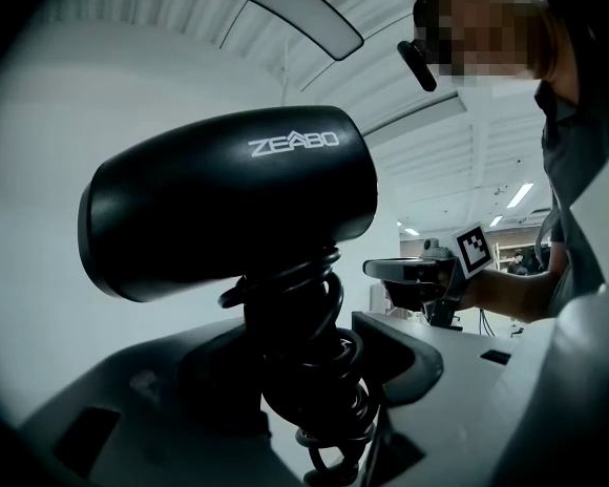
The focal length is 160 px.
* **3D dist the hair dryer @ (x=233, y=200) to the spot at pixel (x=383, y=146):** 6.7 feet
* **more remote of the spot at pixel (x=353, y=273) and the hair dryer @ (x=233, y=200):** The spot at pixel (x=353, y=273)
* **the spot at pixel (x=375, y=255) camera distance:** 4.9 feet
* **measured distance the spot at pixel (x=352, y=266) to the spot at pixel (x=448, y=204):** 11.0 feet
